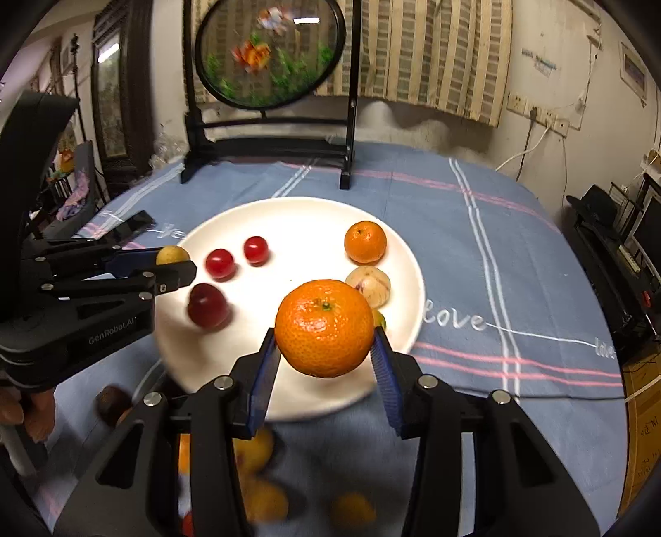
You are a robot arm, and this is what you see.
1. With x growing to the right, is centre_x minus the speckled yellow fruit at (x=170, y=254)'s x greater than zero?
yes
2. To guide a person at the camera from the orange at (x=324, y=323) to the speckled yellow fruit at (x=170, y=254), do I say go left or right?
left
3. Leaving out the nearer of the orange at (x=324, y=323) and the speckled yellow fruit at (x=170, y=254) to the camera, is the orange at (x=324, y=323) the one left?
no
